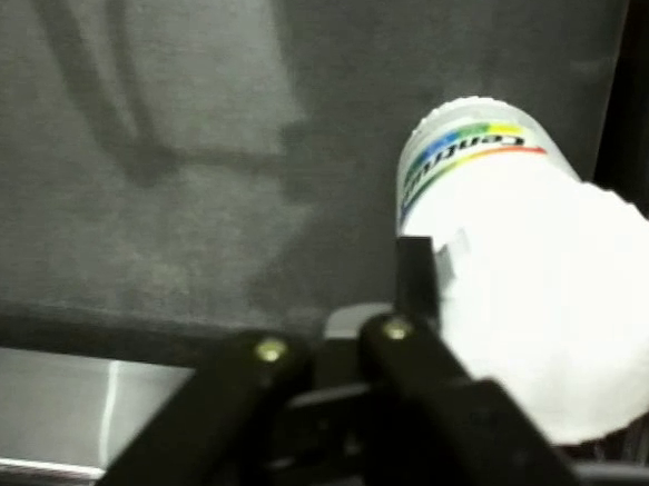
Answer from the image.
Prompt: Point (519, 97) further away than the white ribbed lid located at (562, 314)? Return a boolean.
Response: true

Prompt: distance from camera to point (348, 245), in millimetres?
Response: 294

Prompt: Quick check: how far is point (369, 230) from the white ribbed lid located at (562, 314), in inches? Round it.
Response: 5

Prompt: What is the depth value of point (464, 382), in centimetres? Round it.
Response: 10

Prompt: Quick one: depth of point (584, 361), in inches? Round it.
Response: 6

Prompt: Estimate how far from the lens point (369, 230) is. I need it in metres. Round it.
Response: 0.29

